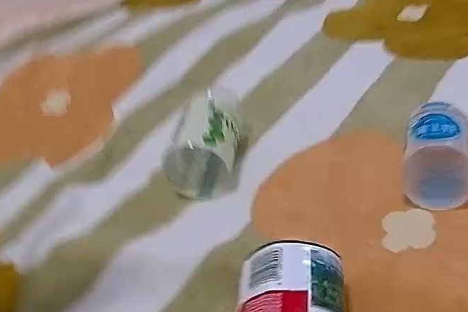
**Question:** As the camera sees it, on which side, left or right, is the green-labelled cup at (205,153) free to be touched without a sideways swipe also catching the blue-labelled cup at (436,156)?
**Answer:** Left

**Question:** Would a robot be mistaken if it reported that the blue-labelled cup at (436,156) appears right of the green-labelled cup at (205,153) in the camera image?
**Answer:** No

